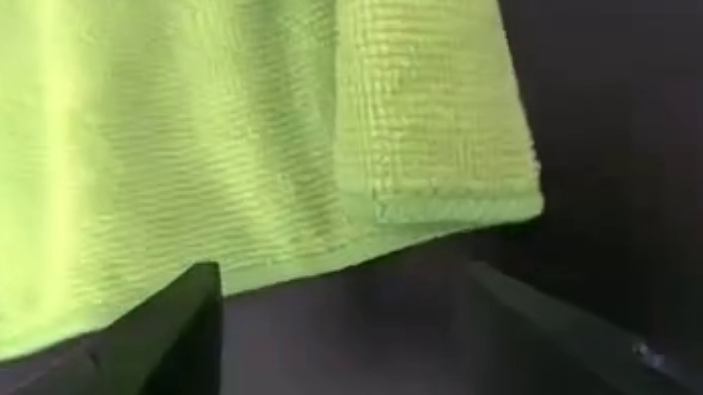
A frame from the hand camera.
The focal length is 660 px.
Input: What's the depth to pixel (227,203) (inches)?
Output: About 5.9 inches from the camera.
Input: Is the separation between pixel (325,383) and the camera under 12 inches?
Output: yep
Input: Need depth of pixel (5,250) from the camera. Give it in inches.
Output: Depth: 6.5 inches.
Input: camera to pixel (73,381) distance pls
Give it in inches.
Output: Roughly 2.6 inches from the viewpoint.
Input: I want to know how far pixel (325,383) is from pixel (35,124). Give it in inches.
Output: Straight line: 3.9 inches.
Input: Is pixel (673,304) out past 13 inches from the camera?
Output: nope
